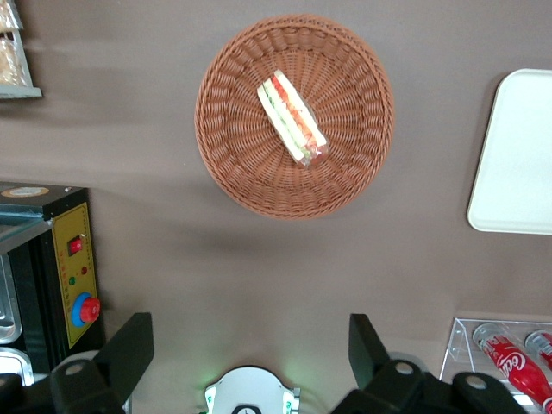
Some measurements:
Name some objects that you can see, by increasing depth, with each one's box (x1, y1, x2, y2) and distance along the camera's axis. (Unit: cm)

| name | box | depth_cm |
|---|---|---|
| wrapped sandwich | [257, 70, 329, 166] | 45.3 |
| black toaster oven | [0, 182, 105, 385] | 49.6 |
| gray rack | [0, 2, 42, 99] | 50.9 |
| round wicker basket | [195, 15, 394, 219] | 51.7 |
| red cola bottle | [473, 323, 552, 414] | 54.9 |
| white tray | [467, 69, 552, 235] | 58.0 |
| clear plastic bin | [440, 318, 552, 413] | 68.2 |

